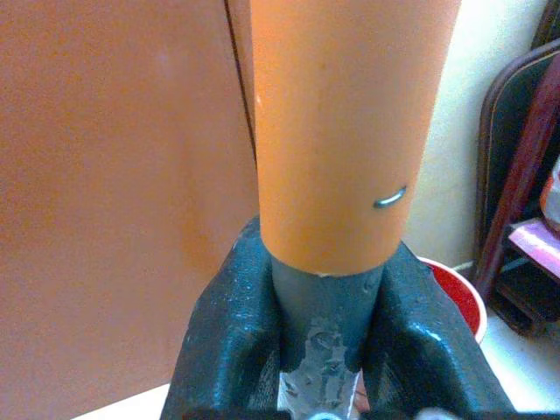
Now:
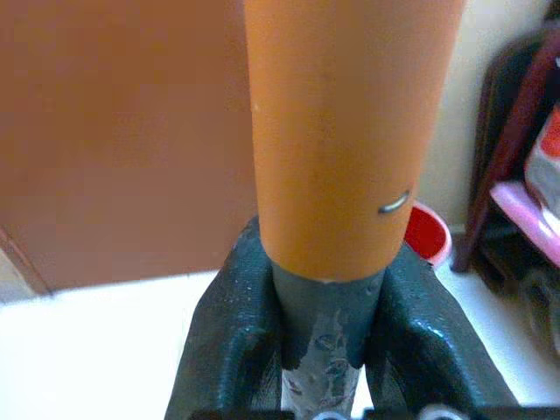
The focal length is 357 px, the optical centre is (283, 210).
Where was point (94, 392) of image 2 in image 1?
out of view
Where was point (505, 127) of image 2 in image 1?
[513, 161]
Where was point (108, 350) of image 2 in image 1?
out of view
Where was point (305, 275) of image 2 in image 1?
on the gripper
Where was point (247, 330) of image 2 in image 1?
on the gripper
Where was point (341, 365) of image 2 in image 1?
on the gripper
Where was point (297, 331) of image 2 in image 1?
on the gripper
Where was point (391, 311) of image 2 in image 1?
on the gripper
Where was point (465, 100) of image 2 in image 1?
[462, 136]
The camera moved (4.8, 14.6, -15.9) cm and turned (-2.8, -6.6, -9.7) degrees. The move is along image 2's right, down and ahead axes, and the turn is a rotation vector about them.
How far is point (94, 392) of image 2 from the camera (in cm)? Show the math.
Same point in image 1: out of view, so can't triangulate
Depth by eye ≈ 83.8 cm
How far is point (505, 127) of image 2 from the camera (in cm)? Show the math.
Same point in image 1: (513, 161)
Lens distortion: small
With the camera's turn undone = (513, 161) rotated by (2.8, 6.6, 9.7) degrees = (585, 185)
Shift in x = 585 − 505 = 80 px
Pixels from centre = 585 − 283 = 302 px
Depth = (focal length × move right − pixels from centre × move ahead) / shift = (357 × 4.8 − 302 × (-15.9)) / 80 = (1713.6 − (-4801.8)) / 80 = 6515.4 / 80 = 81.4 cm
